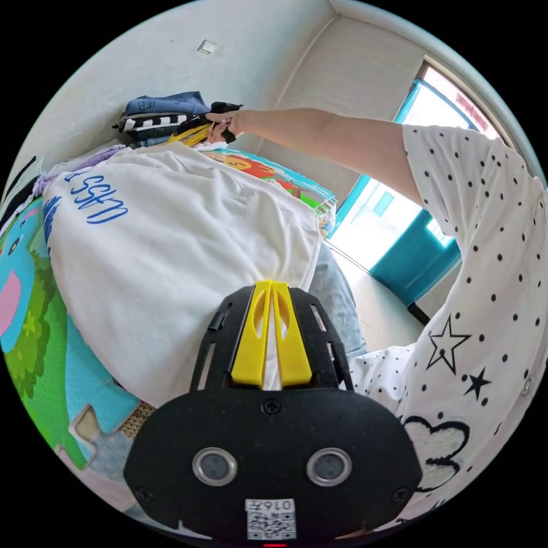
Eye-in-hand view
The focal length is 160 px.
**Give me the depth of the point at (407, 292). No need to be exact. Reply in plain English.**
The point at (407, 292) is at a depth of 6 ft.

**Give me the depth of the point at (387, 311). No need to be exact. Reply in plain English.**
The point at (387, 311) is at a depth of 6 ft.

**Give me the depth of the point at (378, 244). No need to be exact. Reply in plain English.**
The point at (378, 244) is at a depth of 7 ft.

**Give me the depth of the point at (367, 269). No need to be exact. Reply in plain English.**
The point at (367, 269) is at a depth of 7 ft.

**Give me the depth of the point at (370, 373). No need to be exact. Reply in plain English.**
The point at (370, 373) is at a depth of 1 ft.

